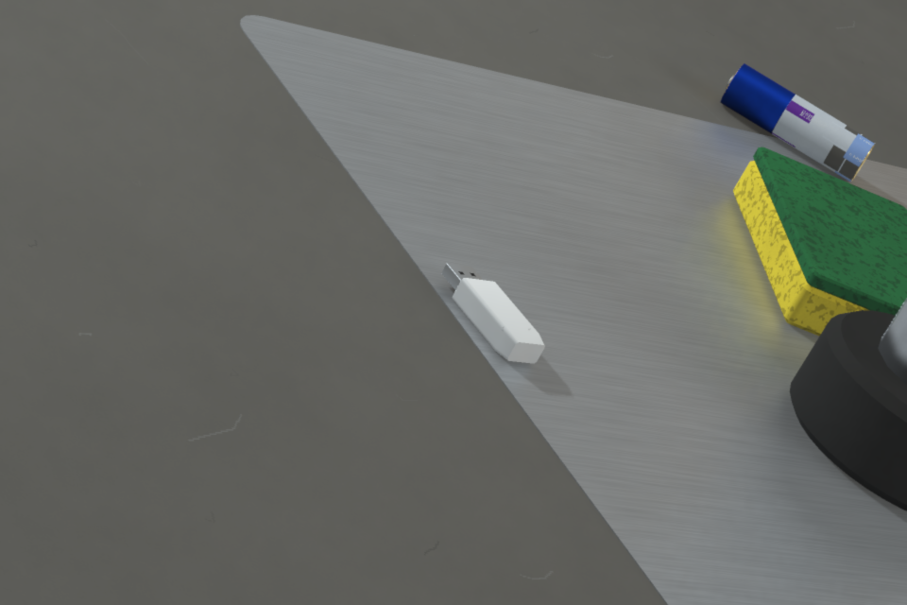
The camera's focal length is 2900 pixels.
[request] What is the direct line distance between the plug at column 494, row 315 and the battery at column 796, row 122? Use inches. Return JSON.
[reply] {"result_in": 14.2}
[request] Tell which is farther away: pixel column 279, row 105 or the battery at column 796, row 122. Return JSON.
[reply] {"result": "battery at column 796, row 122"}
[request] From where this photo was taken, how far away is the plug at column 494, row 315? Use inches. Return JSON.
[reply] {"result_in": 39.0}
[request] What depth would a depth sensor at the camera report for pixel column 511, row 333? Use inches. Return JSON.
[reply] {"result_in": 38.8}
